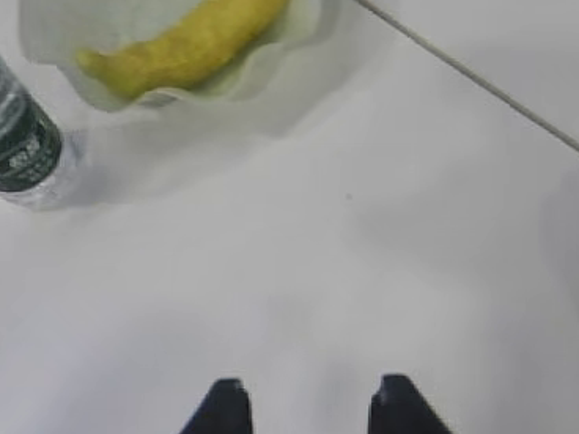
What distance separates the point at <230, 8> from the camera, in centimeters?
52.4cm
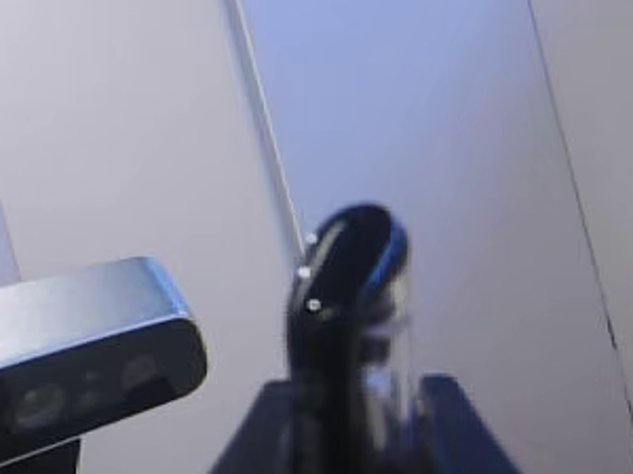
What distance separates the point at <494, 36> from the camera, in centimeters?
151.1cm
